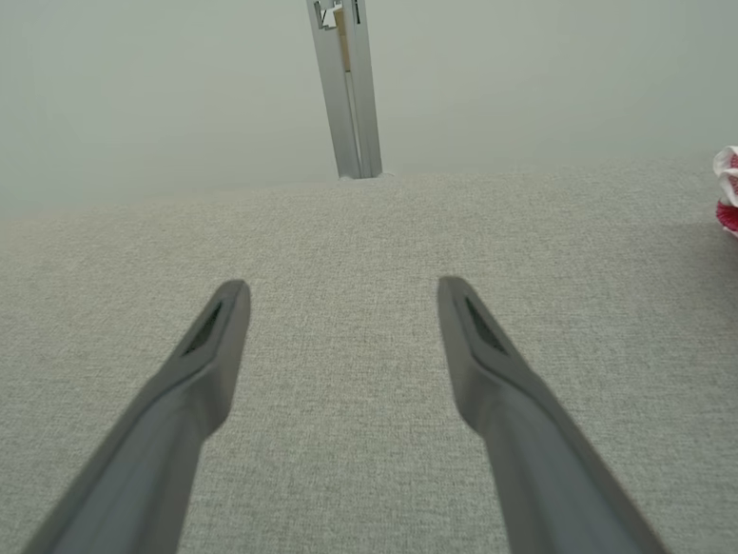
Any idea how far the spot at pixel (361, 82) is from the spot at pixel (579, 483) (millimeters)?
Approximately 704 mm.

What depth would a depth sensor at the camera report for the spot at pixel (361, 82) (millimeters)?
It's roughly 695 mm from the lens.

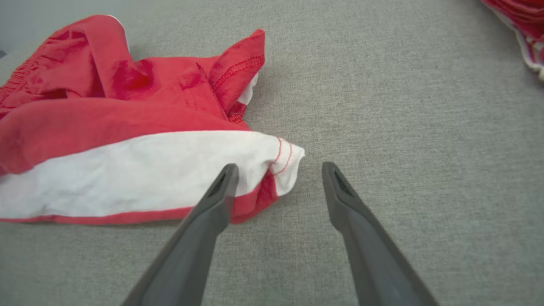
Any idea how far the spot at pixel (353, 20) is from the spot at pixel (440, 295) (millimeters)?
Approximately 214 mm.

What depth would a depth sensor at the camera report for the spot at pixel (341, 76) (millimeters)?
It's roughly 160 mm from the lens.

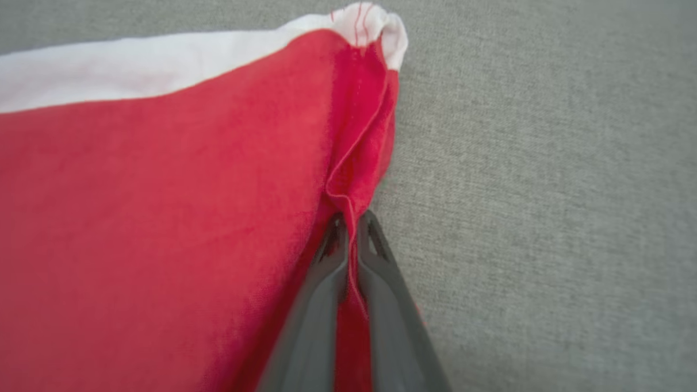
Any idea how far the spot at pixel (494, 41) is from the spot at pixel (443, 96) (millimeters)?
Approximately 45 mm.

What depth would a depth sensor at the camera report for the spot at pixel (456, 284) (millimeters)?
It's roughly 97 mm from the lens.

